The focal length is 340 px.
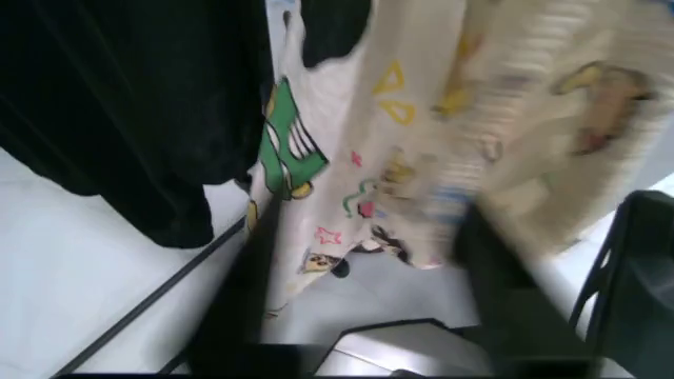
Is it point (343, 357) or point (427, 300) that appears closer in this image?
point (343, 357)

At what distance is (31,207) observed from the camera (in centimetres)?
84.9

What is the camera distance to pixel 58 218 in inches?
33.12

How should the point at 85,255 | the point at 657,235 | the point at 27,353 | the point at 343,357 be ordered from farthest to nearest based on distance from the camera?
the point at 85,255, the point at 27,353, the point at 343,357, the point at 657,235

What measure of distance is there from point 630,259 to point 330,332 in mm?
571

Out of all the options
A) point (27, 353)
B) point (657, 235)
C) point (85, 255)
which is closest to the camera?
point (657, 235)

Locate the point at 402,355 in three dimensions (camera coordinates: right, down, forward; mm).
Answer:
(98, 237, 499)

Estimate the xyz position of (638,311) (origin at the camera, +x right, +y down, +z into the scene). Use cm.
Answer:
(28.6, 11.2, 32.3)

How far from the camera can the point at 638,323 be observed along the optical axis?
12.46 inches

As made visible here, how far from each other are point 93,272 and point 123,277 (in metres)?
0.072

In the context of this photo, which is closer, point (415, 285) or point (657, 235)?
point (657, 235)

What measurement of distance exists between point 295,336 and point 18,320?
58.1cm

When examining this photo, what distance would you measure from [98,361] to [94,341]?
42mm

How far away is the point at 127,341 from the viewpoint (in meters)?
0.713

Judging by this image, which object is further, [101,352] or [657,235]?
[101,352]

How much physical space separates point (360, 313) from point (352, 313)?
2.0cm

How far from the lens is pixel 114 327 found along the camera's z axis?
72.4 cm

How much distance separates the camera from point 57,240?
0.812m

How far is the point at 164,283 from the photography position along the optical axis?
0.777 metres

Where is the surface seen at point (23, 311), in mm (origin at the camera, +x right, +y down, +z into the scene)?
(-663, 254, 730)

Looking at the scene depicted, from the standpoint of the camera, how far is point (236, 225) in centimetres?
87.1

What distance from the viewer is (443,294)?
82.7 cm

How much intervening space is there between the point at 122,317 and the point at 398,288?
2.021 feet
